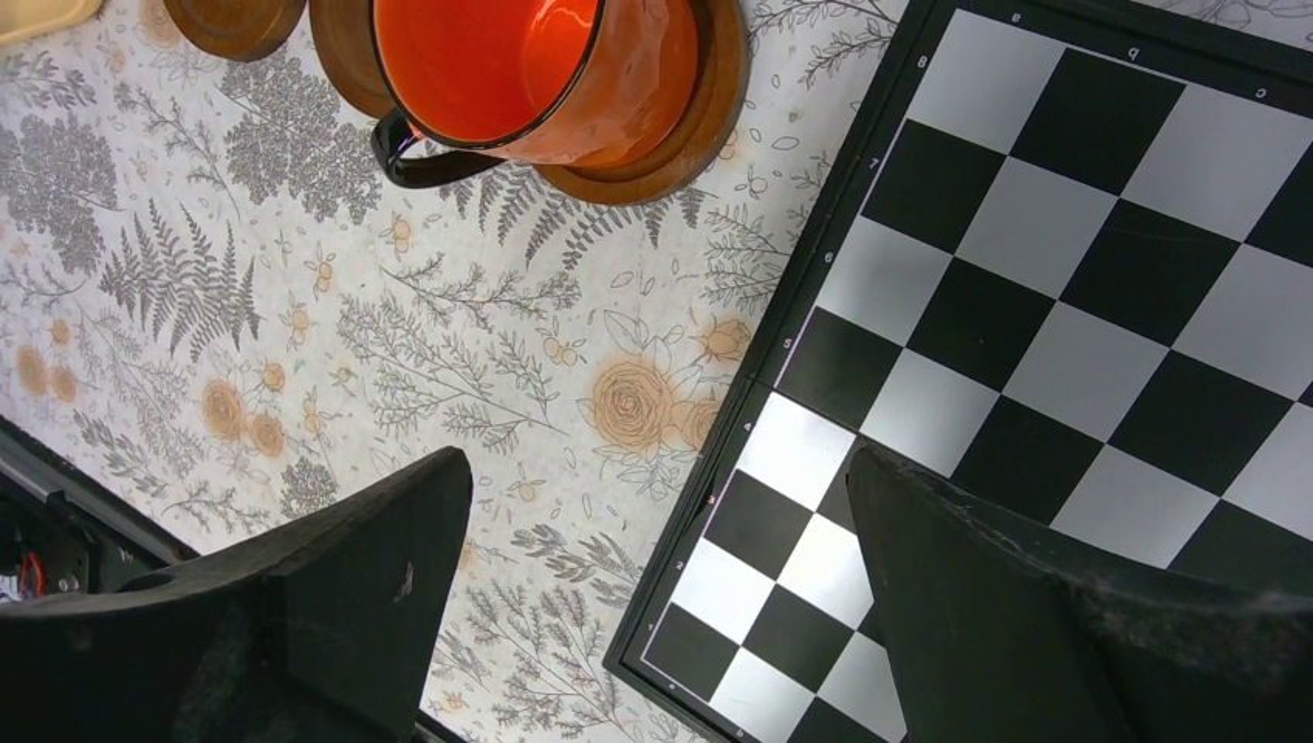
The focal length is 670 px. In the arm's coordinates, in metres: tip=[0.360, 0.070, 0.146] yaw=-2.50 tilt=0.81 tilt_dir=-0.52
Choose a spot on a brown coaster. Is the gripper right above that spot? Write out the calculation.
Brown coaster: at (654, 177)
Going straight down, the gripper lands at: (784, 383)
Error right in the image ≈ -0.058 m
Error up in the image ≈ 0.082 m
Image right, in the arm's axes = (cos(yaw), sin(yaw)) = (cos(-2.50), sin(-2.50)) = (-0.801, -0.598)
Image up, in the arm's axes = (-sin(yaw), cos(yaw)) = (0.598, -0.801)
Move = error right * image right + error up * image up = -0.058 * (-0.801, -0.598) + 0.082 * (0.598, -0.801) = (0.095, -0.031) m
New position = tip + move = (0.360, 0.070) + (0.095, -0.031) = (0.455, 0.039) m
Length of the move = sqrt(0.095^2 + (-0.031)^2) = 0.100 m
Lined up (within 0.02 m)? 0.100 >= 0.02, so no
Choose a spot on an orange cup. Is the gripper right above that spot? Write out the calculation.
Orange cup: at (534, 81)
Going straight down, the gripper lands at: (784, 383)
Error right in the image ≈ -0.107 m
Error up in the image ≈ 0.124 m
Image right, in the arm's axes = (cos(yaw), sin(yaw)) = (cos(-2.50), sin(-2.50)) = (-0.801, -0.598)
Image up, in the arm's axes = (-sin(yaw), cos(yaw)) = (0.598, -0.801)
Move = error right * image right + error up * image up = -0.107 * (-0.801, -0.598) + 0.124 * (0.598, -0.801) = (0.160, -0.035) m
New position = tip + move = (0.360, 0.070) + (0.160, -0.035) = (0.520, 0.035) m
Length of the move = sqrt(0.160^2 + (-0.035)^2) = 0.164 m
Lined up (within 0.02 m)? 0.164 >= 0.02, so no
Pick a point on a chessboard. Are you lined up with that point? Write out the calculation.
Chessboard: at (1036, 324)
Going straight down, the gripper lands at: (784, 383)
Error right in the image ≈ 0.085 m
Error up in the image ≈ 0.024 m
Image right, in the arm's axes = (cos(yaw), sin(yaw)) = (cos(-2.50), sin(-2.50)) = (-0.801, -0.598)
Image up, in the arm's axes = (-sin(yaw), cos(yaw)) = (0.598, -0.801)
Move = error right * image right + error up * image up = 0.085 * (-0.801, -0.598) + 0.024 * (0.598, -0.801) = (-0.054, -0.070) m
New position = tip + move = (0.360, 0.070) + (-0.054, -0.070) = (0.306, 0.000) m
Length of the move = sqrt((-0.054)^2 + (-0.070)^2) = 0.088 m
Lined up (within 0.02 m)? 0.088 >= 0.02, so no
